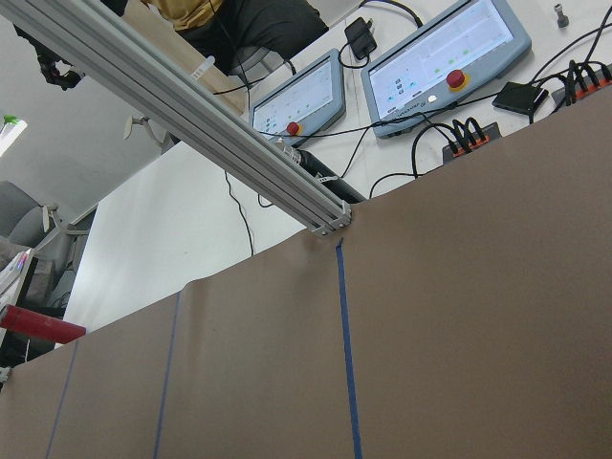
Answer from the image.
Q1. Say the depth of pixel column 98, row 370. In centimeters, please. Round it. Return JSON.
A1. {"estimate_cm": 97}

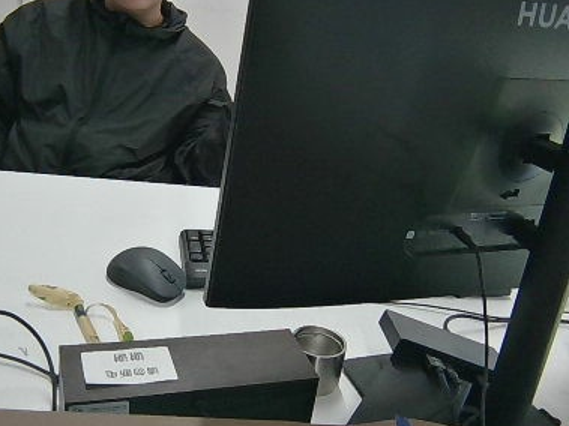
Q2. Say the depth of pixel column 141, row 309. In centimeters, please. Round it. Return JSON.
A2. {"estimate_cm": 81}

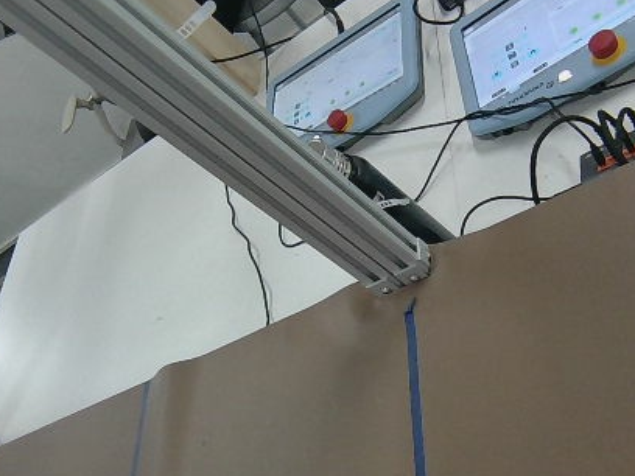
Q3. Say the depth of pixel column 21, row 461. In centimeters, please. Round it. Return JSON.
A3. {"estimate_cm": 102}

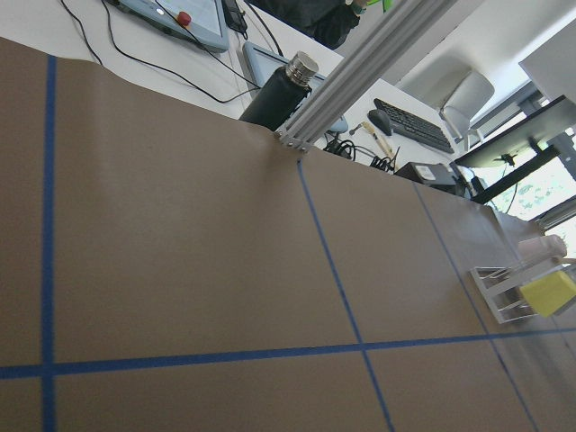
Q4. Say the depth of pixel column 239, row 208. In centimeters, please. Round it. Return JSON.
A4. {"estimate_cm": 51}

